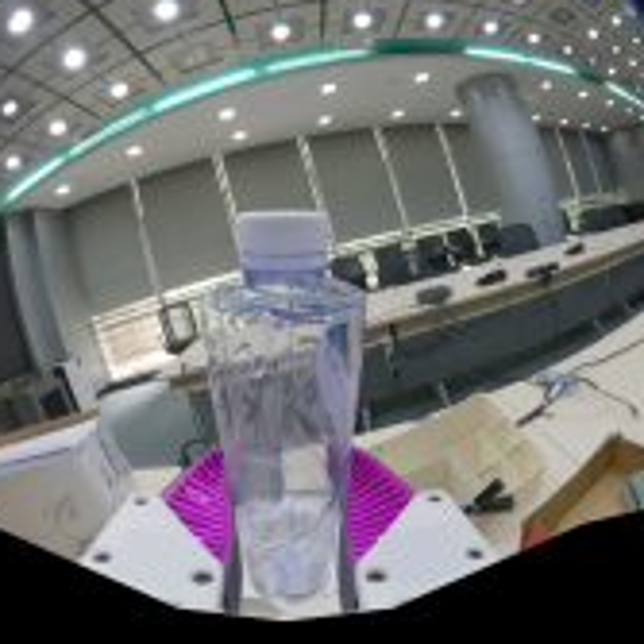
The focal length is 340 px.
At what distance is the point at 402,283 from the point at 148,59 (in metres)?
4.383

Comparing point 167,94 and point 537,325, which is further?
point 167,94

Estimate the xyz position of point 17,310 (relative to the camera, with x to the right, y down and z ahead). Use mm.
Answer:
(-3940, -125, 3020)

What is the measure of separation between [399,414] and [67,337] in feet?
14.291

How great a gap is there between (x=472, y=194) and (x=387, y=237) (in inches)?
81.27

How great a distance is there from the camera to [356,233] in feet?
17.382

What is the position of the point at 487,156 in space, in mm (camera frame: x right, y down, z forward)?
(2345, -2232, 3801)

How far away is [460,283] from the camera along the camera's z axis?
204.5cm

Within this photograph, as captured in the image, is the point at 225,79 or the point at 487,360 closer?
the point at 487,360

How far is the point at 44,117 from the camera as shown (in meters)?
1.680

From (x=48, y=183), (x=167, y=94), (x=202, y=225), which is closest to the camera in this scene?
(x=167, y=94)

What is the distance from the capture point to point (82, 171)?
10.318ft

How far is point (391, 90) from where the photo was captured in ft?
11.825

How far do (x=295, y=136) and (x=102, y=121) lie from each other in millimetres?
3160

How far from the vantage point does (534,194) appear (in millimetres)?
3440

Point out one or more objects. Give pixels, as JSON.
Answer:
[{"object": "desks", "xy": [588, 329]}, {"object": "clear plastic bottle", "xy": [291, 406]}]

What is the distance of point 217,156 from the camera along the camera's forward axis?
15.179 ft

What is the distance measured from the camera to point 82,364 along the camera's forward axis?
3.932 metres
